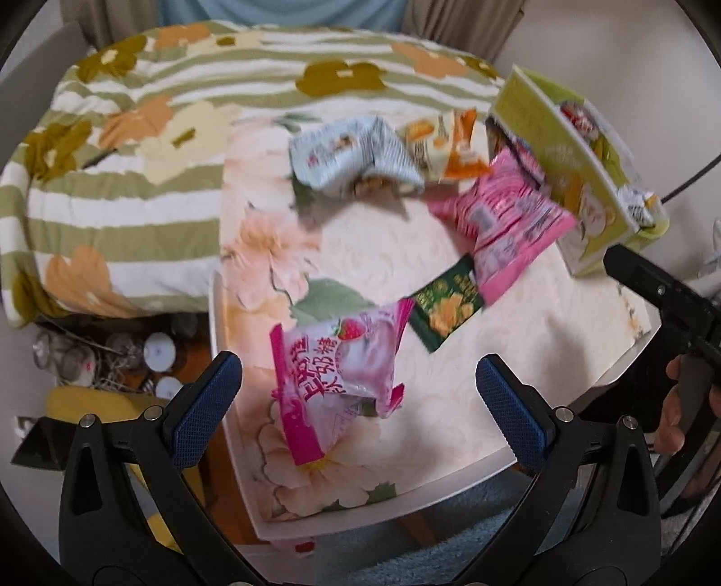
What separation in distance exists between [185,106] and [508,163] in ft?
2.497

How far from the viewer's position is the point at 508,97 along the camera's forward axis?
1.051 ft

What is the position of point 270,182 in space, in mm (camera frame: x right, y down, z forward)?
(-91, -94, 260)

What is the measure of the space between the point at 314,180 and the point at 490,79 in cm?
119.9

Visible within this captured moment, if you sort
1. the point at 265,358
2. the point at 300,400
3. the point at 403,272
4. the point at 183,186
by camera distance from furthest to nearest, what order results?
the point at 183,186
the point at 403,272
the point at 265,358
the point at 300,400

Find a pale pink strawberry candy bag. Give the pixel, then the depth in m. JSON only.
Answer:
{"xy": [336, 372], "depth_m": 0.163}

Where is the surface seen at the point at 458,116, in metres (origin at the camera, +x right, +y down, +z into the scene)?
(0.107, -0.175, 0.256)

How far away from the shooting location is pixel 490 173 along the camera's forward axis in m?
0.233

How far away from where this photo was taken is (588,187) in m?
0.236

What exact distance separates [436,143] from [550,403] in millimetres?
296

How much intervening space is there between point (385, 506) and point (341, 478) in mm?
40

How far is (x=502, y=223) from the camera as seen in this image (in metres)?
0.215

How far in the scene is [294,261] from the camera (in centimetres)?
23.4

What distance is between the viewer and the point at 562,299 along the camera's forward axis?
27.7cm

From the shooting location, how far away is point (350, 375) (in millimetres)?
164

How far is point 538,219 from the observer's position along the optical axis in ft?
0.680

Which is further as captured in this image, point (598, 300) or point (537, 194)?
point (598, 300)
